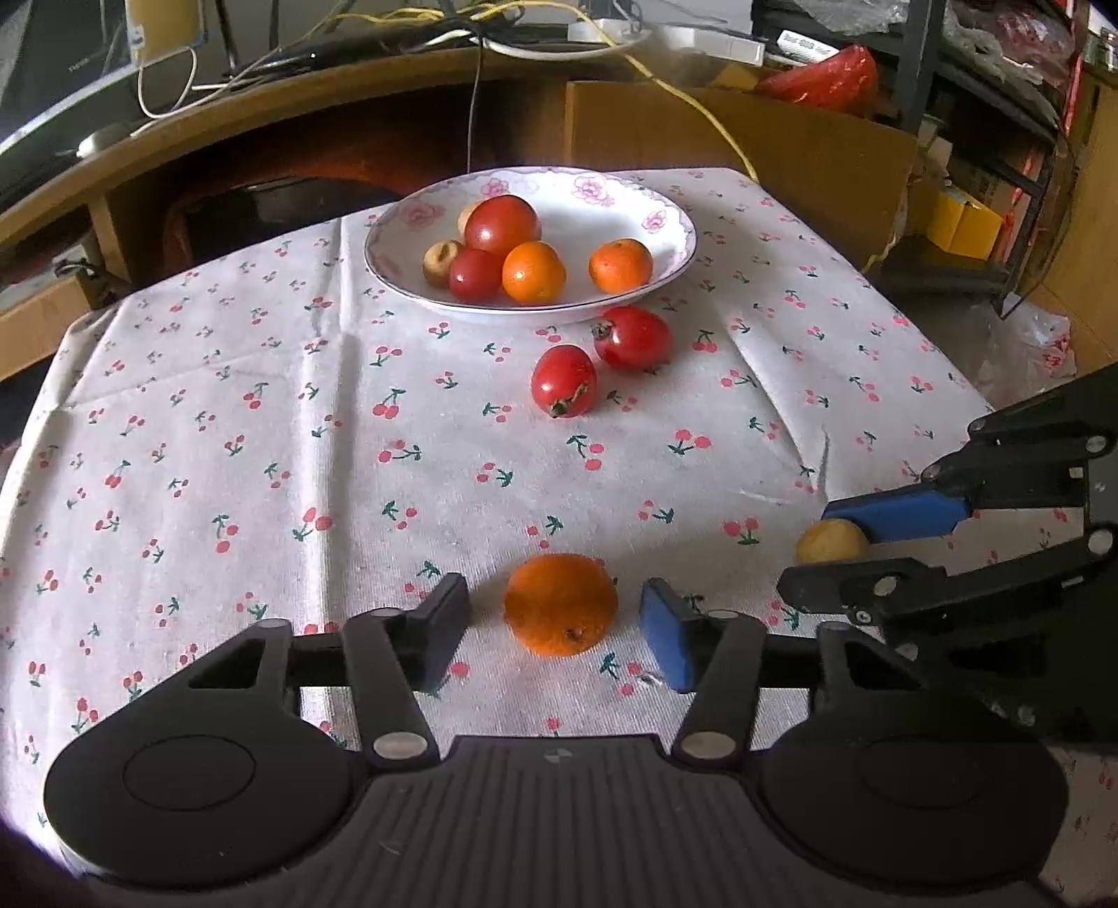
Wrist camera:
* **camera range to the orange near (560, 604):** 0.13 m
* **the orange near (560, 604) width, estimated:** 0.03 m
